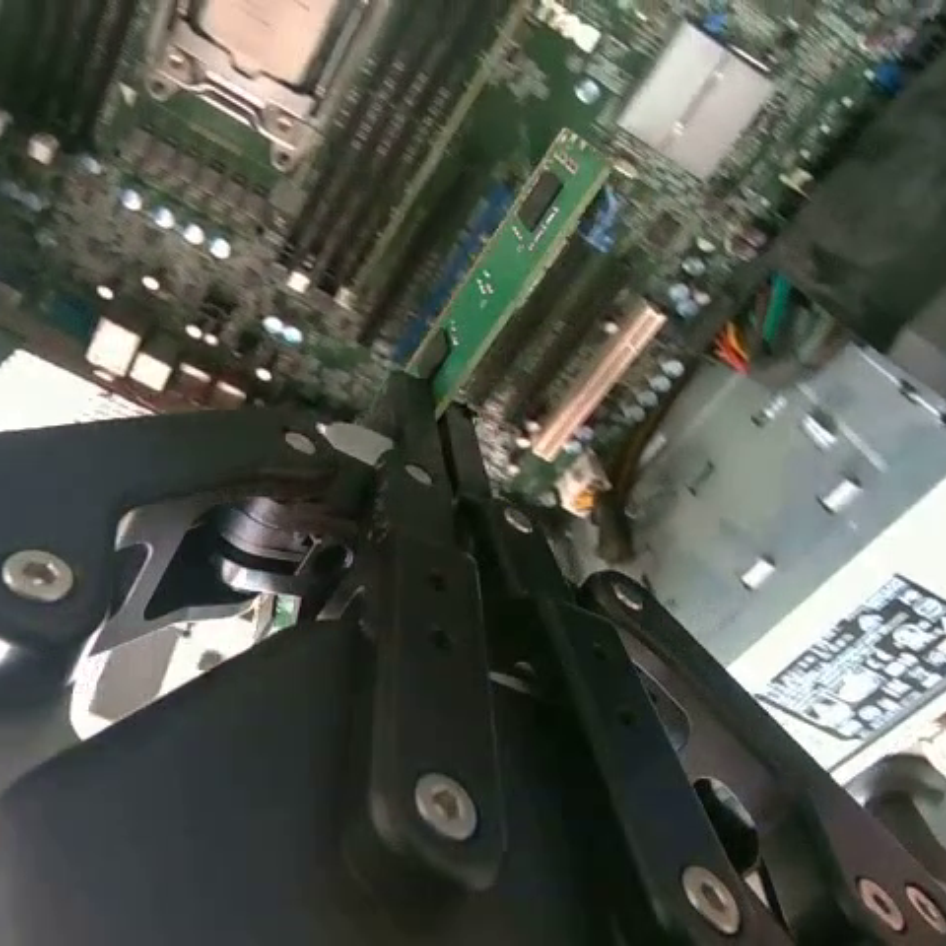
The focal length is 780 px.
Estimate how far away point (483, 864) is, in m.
0.062
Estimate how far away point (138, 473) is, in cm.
9.4
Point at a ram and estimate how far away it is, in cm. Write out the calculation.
Position in the image: (531, 237)
Endpoints: (433, 381), (591, 145)
Apparent size = √((591 - 433)² + (381 - 145)²) = 284 px
Actual size ≈ 5.7 cm
Depth = focal length · actual size / apparent size = 780 · 5.7 / 284 = 15.7 cm
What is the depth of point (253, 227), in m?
0.338
